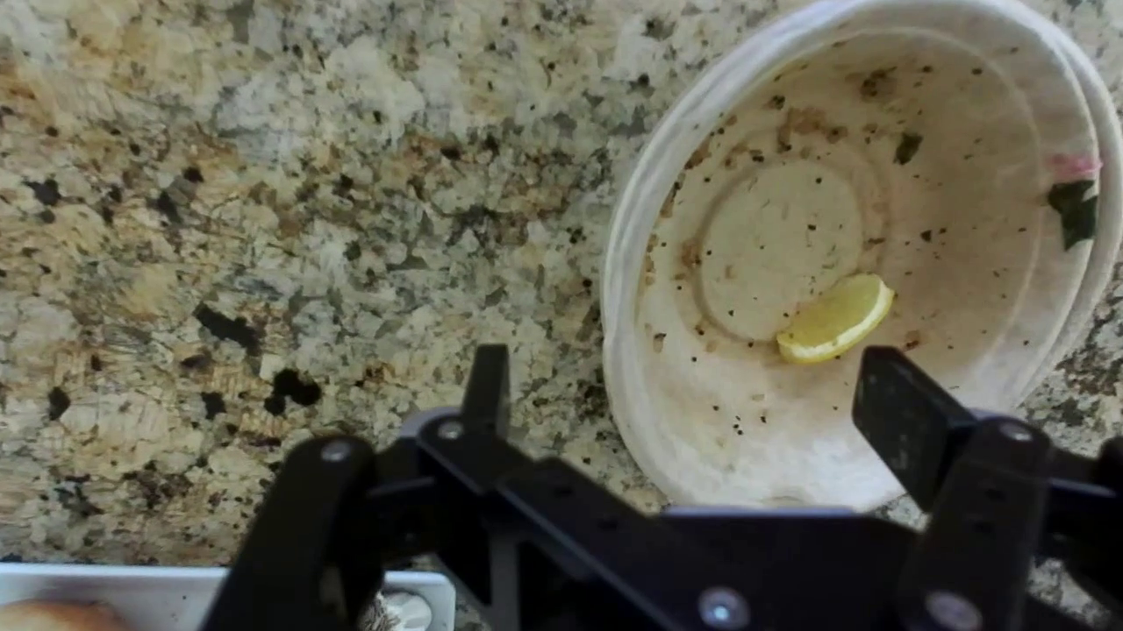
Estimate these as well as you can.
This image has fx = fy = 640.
For a two-finger grasp, how wide is the lemon wedge located at <834, 320>?
Answer:
2.7 centimetres, roughly.
Estimate the actual length of the lemon wedge located at <834, 320>.
Answer:
It's about 5.5 centimetres long.
What's the depth to the top bowl located at <781, 237>?
Answer:
I'd say 28.0 centimetres.
How far back from the lens is the lemon wedge located at <834, 320>?
Answer:
The camera is 28.9 centimetres from the lemon wedge located at <834, 320>.
